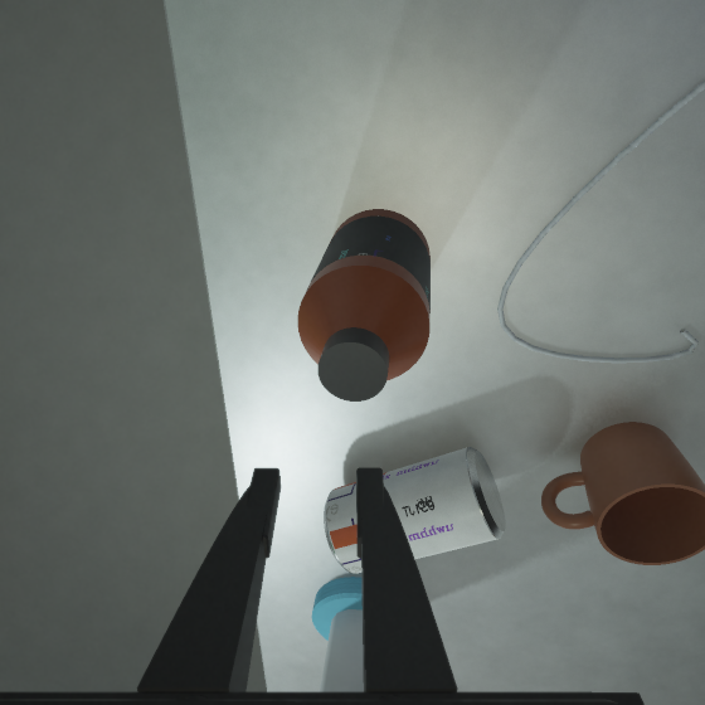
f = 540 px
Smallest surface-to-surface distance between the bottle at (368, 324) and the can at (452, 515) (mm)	114 millimetres
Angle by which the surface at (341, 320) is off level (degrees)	54 deg
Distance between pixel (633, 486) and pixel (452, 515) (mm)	113 millimetres
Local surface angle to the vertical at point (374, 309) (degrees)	36 deg
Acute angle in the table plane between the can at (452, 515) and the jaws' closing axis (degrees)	28 deg
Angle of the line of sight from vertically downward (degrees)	31 deg
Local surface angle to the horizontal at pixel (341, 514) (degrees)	64 deg
